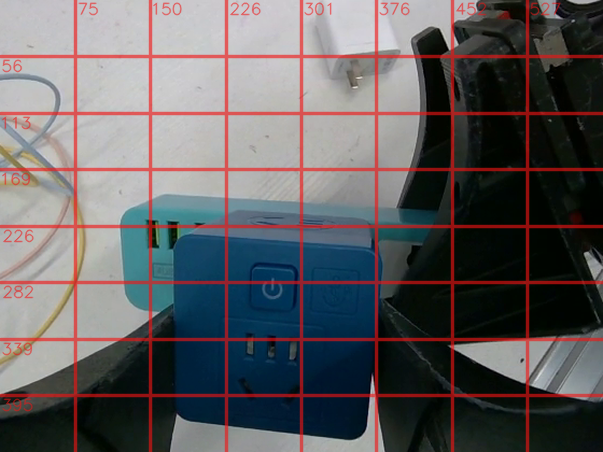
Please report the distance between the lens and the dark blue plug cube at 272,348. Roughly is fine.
119 mm.
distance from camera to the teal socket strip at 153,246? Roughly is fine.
186 mm.
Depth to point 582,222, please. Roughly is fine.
145 mm.
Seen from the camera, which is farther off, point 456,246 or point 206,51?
Point 206,51.
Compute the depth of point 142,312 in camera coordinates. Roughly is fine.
279 mm.
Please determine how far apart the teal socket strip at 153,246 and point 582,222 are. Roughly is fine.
169 mm.
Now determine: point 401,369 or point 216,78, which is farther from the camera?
Point 216,78.
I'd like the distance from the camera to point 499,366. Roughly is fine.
303 mm.
